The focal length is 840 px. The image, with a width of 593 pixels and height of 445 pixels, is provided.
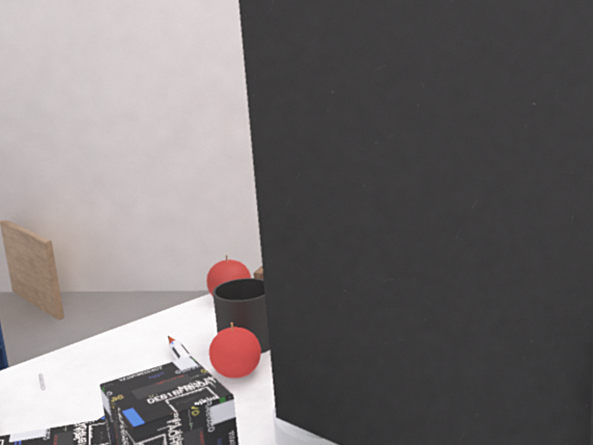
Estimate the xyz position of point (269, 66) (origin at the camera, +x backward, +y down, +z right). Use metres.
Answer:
(-0.591, -0.110, -0.019)

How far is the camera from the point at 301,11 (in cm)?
55.7

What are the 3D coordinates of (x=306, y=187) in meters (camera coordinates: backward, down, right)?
(-0.599, -0.025, 0.007)

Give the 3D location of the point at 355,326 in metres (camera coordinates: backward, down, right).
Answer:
(-0.604, 0.074, 0.042)

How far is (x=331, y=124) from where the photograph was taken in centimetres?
56.7

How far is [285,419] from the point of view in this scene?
2.255ft

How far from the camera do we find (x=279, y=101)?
23.36 inches

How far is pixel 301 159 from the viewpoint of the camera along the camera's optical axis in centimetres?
59.5

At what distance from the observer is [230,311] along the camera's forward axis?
1.060 metres

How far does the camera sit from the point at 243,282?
112.6 centimetres

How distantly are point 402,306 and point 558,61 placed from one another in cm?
19.6

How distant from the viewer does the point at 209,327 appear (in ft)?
3.832

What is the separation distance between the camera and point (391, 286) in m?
0.571
